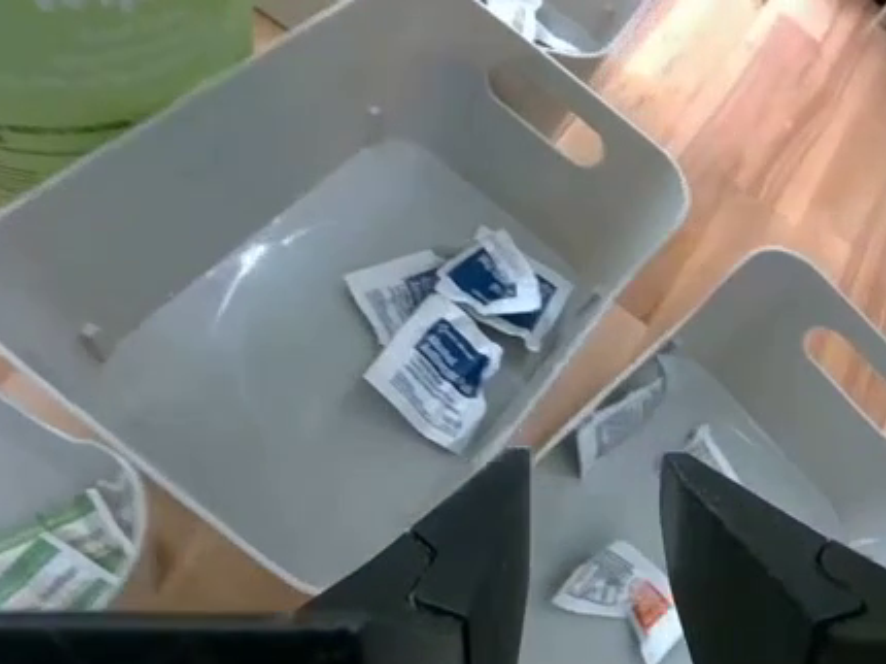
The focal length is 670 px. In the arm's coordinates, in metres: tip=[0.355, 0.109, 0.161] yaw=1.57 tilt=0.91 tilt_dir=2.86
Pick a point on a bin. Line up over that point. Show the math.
Bin: pixel (153, 277)
Spot straight below the gripper: (430, 629)
Gap right in the picture ≈ -0.111 m
Gap up in the picture ≈ 0.106 m
Picture right, in the arm's axes = (cos(yaw), sin(yaw)) = (cos(1.57), sin(1.57)) = (0.001, 1.000)
Picture up, in the arm's axes = (-sin(yaw), cos(yaw)) = (-1.000, 0.001)
Move = gap right · picture right + gap up · picture up = -0.111 · (0.001, 1.000) + 0.106 · (-1.000, 0.001) = (-0.106, -0.111) m
Goal = tip + move = (0.355, 0.109) + (-0.106, -0.111) = (0.249, -0.002) m
Distance to move = √((-0.106)² + (-0.111)²) = 0.153 m
Lined up before moving (within 0.02 m)? 0.153 ≥ 0.02, so no
